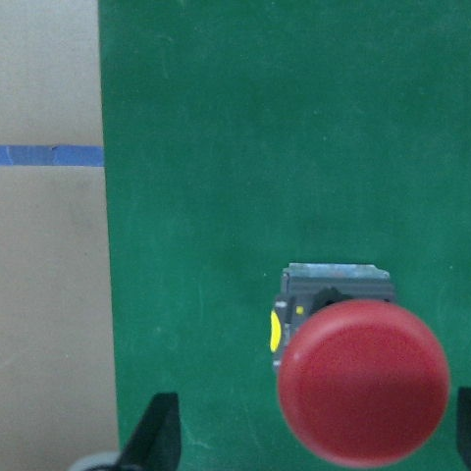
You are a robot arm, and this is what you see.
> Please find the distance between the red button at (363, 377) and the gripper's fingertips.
1.5 in
